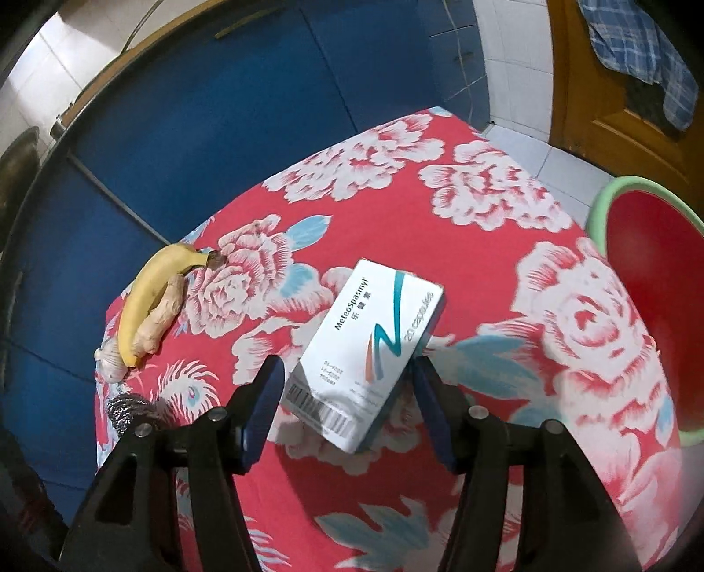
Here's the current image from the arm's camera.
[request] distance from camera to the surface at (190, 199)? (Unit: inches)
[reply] 15.7
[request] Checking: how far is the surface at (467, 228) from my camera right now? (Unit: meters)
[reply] 0.155
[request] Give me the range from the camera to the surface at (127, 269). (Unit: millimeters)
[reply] 368
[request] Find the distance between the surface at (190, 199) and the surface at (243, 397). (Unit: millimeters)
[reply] 442
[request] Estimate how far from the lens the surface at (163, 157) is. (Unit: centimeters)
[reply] 32.1
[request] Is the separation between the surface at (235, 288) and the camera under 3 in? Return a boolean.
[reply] false
